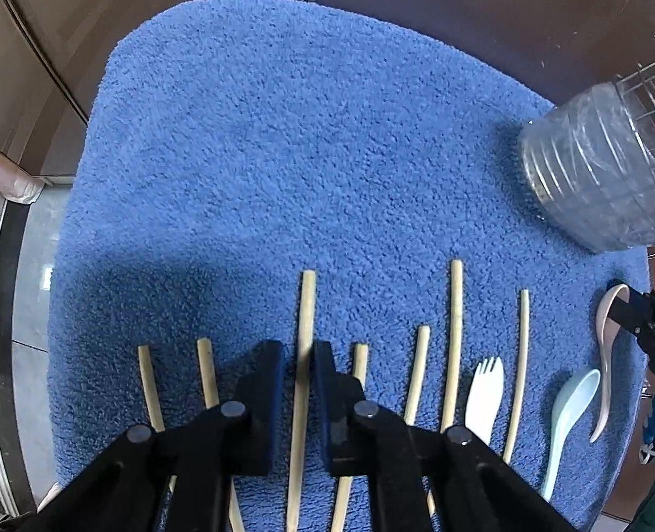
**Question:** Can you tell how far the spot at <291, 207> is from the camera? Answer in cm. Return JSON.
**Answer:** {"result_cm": 13.0}

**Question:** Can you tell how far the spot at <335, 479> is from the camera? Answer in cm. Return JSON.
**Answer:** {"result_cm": 11.8}

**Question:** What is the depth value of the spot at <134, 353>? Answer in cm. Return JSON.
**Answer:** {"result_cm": 10.6}

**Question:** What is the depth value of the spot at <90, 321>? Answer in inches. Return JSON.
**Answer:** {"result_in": 4.0}

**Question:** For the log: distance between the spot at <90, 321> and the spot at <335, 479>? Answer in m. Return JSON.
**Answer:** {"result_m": 0.132}

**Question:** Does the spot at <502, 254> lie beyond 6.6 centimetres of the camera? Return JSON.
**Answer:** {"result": true}

